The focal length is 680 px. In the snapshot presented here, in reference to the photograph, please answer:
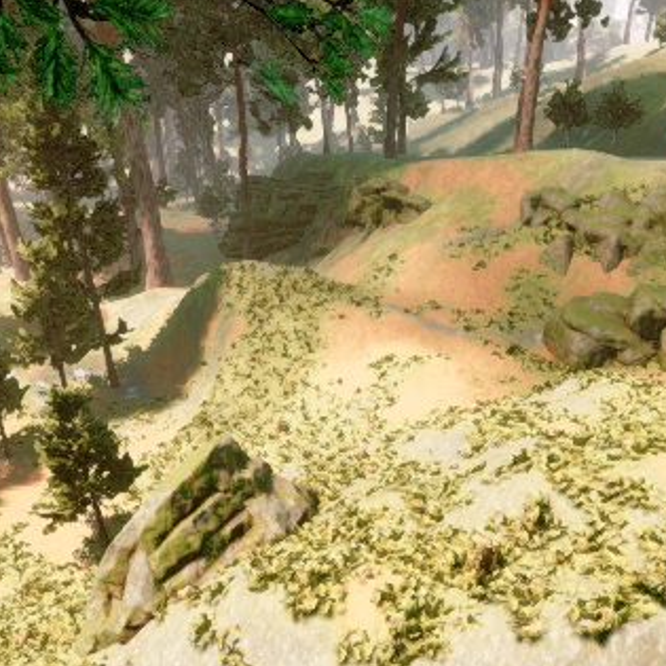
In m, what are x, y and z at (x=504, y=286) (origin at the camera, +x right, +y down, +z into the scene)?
(8.86, -2.17, 35.28)

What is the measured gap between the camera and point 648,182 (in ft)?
116

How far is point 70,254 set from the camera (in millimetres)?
34911

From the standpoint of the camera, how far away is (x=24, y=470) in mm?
29727

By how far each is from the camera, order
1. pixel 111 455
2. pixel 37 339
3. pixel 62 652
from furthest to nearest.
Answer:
pixel 37 339 → pixel 111 455 → pixel 62 652

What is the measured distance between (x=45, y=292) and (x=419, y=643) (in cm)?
2777

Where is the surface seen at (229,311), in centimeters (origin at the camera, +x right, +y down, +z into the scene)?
(-537, -86, 3613)

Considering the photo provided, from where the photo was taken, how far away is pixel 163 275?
4840 centimetres

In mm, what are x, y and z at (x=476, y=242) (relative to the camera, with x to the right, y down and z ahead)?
(7823, -4643, 37427)

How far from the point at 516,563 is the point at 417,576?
1.96 metres

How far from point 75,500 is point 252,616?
13019 millimetres

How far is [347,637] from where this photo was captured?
12.1 metres

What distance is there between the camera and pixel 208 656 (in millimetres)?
13111

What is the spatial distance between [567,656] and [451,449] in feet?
33.9

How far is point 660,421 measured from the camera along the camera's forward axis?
17483 millimetres

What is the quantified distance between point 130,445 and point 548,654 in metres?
25.3

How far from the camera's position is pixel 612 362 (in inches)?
1182

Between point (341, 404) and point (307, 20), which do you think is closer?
point (307, 20)

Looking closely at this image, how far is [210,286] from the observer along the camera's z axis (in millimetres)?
38633

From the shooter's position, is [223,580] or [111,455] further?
[111,455]

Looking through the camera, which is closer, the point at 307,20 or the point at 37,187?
the point at 307,20

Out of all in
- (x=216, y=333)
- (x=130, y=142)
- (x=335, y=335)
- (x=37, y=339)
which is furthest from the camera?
(x=130, y=142)

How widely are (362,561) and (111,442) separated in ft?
42.7
